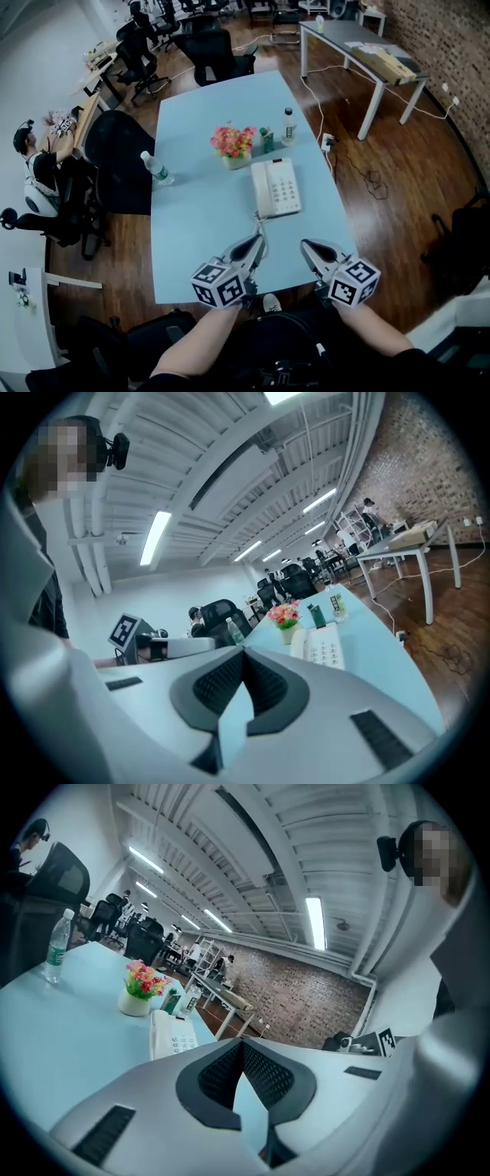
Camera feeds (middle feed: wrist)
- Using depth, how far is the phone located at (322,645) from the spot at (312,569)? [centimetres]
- approx. 469.3 cm
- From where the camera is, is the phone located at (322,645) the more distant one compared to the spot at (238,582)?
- no
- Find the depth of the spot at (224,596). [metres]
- approx. 3.873 m
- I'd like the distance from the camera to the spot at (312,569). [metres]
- approx. 4.220 m
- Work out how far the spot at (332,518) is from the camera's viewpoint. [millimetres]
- approx. 3940 mm
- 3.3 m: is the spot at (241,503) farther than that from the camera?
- no
